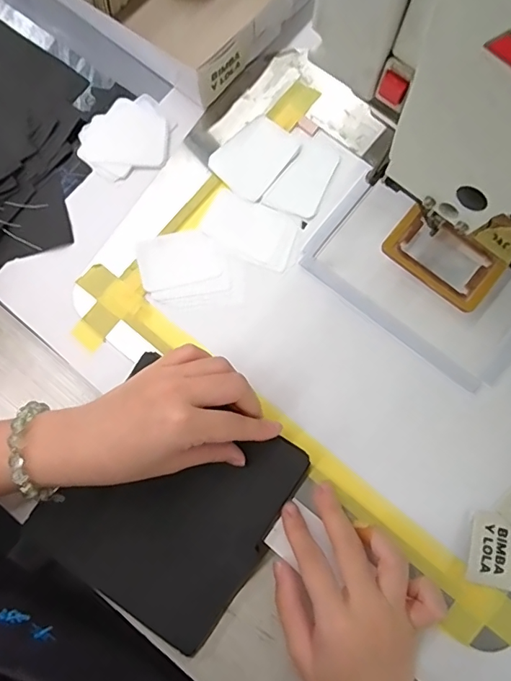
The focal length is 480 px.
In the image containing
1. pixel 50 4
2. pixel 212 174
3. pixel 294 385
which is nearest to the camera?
pixel 294 385

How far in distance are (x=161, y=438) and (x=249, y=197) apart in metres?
0.212

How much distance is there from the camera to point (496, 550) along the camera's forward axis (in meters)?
0.327

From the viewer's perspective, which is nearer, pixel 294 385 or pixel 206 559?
pixel 206 559

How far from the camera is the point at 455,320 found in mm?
366

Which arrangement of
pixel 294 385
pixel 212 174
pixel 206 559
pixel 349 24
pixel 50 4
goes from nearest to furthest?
pixel 349 24
pixel 206 559
pixel 294 385
pixel 212 174
pixel 50 4

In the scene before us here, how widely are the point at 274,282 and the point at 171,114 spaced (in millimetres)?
167

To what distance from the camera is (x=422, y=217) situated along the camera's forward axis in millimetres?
362

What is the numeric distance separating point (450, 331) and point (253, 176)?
19.4 centimetres

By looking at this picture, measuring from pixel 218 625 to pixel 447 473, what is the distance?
7.86 inches

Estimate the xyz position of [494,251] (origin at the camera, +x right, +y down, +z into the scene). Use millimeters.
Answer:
(174, -64, 358)

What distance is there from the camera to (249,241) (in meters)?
0.379

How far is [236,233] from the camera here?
1.246ft

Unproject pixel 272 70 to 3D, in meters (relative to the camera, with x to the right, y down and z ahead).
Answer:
(0.014, -0.225, 0.418)

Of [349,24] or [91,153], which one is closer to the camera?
[349,24]

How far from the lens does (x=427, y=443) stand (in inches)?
13.69

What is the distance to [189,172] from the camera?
0.392 meters

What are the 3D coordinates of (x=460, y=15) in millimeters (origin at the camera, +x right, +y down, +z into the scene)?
(78, -124, 195)

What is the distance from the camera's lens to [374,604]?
278 mm

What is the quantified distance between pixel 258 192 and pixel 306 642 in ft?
1.056

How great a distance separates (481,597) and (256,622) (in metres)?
0.158

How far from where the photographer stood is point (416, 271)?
0.352 m

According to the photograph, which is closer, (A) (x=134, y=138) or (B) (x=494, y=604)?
(B) (x=494, y=604)
